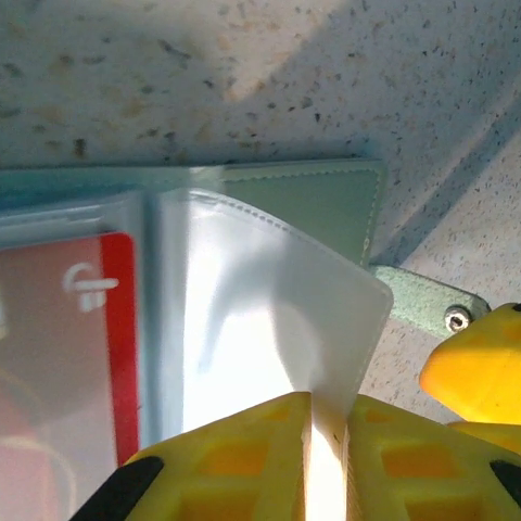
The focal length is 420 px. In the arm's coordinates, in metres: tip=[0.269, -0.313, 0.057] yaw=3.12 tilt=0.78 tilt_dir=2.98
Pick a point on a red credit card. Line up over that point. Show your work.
Red credit card: pixel (53, 304)
Spot straight below the gripper: (216, 318)
Gap right in the picture ≈ -0.037 m
Gap up in the picture ≈ 0.032 m
Picture right, in the arm's axes = (cos(yaw), sin(yaw)) = (cos(3.12), sin(3.12)) = (-1.000, 0.022)
Picture up, in the arm's axes = (-sin(yaw), cos(yaw)) = (-0.022, -1.000)
Move = gap right * picture right + gap up * picture up = -0.037 * (-1.000, 0.022) + 0.032 * (-0.022, -1.000) = (0.036, -0.033) m
New position = tip + move = (0.269, -0.313) + (0.036, -0.033) = (0.305, -0.346) m
Length of the move = sqrt(0.036^2 + (-0.033)^2) = 0.049 m
Lined up before moving (within 0.02 m)? 0.049 >= 0.02, so no
